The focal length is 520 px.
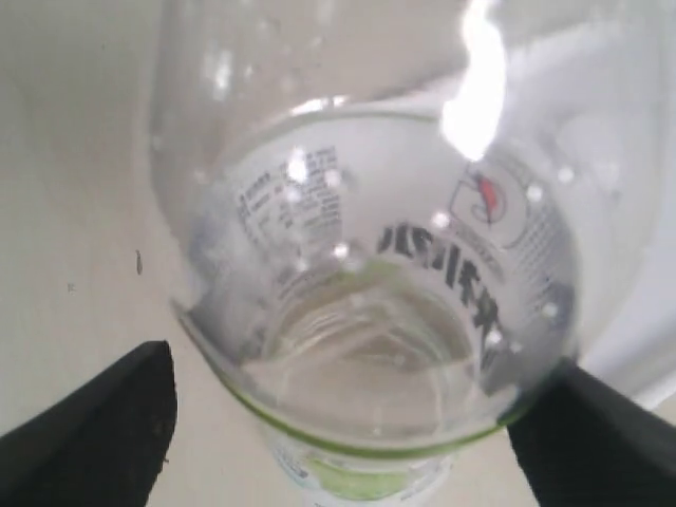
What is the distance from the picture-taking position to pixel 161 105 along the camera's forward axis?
32.8cm

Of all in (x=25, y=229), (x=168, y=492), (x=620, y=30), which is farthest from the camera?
(x=620, y=30)

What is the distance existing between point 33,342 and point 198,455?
9.8 centimetres

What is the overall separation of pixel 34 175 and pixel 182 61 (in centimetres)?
11.8

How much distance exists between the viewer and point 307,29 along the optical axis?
36.4 centimetres

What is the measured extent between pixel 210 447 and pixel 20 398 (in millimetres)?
90

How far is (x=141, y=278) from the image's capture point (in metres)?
0.264

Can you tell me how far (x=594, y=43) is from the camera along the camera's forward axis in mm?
352

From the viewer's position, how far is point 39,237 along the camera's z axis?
278 millimetres

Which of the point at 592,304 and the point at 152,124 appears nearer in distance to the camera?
the point at 592,304

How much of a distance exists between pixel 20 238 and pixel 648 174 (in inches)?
13.47

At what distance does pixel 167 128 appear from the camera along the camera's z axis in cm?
31.8

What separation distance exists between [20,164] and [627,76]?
0.376 metres

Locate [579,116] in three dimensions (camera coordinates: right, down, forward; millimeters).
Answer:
(147, -70, 317)

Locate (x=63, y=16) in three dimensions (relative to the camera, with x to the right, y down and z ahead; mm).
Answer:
(-195, -155, 376)

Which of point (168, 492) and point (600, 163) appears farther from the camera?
point (600, 163)

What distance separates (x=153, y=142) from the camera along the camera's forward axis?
312mm

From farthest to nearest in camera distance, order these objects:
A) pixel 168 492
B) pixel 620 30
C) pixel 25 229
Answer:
pixel 620 30, pixel 25 229, pixel 168 492

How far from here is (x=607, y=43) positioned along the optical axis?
1.157ft

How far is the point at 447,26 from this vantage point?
36.2 centimetres

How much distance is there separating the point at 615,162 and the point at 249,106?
218 millimetres

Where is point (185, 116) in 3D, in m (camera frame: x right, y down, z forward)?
(-0.093, -0.072, 0.323)
